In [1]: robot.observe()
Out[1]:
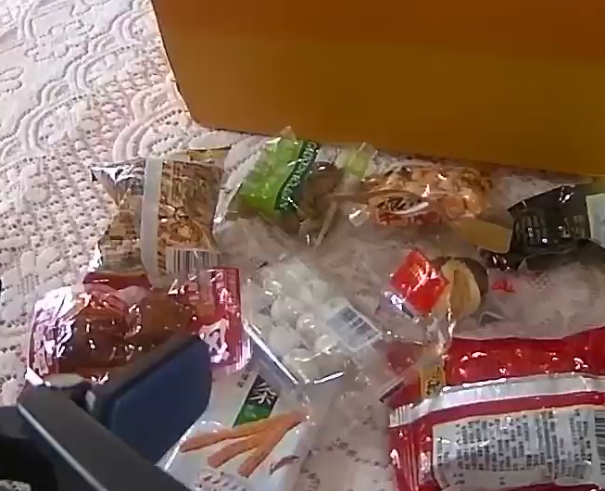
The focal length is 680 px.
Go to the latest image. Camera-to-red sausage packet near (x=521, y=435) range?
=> 27.0 centimetres, roughly.
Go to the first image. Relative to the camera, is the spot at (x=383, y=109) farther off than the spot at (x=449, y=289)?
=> yep
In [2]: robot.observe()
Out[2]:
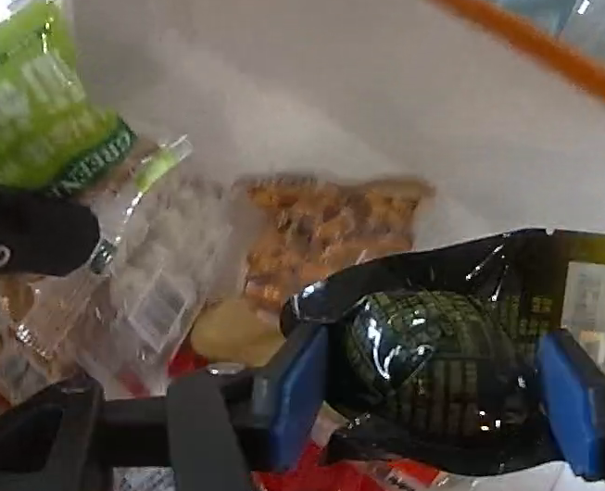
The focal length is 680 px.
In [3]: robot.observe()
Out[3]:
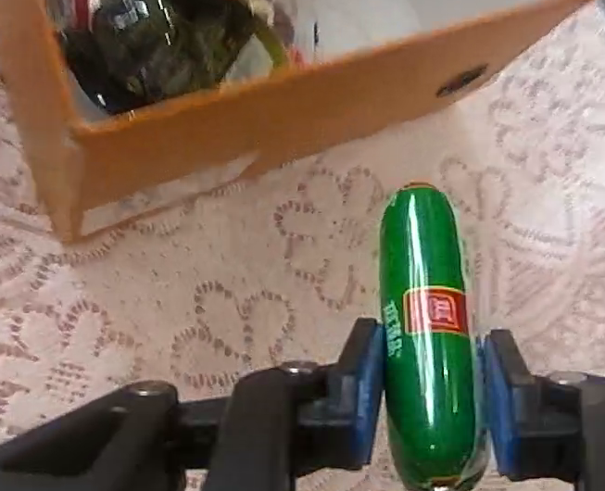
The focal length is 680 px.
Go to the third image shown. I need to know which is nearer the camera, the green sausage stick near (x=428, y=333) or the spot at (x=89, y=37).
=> The green sausage stick near (x=428, y=333) is nearer.
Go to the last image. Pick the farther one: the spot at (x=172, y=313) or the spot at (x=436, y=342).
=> That would be the spot at (x=172, y=313).
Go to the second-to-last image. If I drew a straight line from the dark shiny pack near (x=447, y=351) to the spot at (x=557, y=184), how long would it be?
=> Roughly 15.7 centimetres.
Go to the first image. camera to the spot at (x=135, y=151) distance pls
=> Close to 46.2 centimetres.
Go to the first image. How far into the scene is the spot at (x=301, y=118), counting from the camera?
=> It's about 41.9 centimetres away.
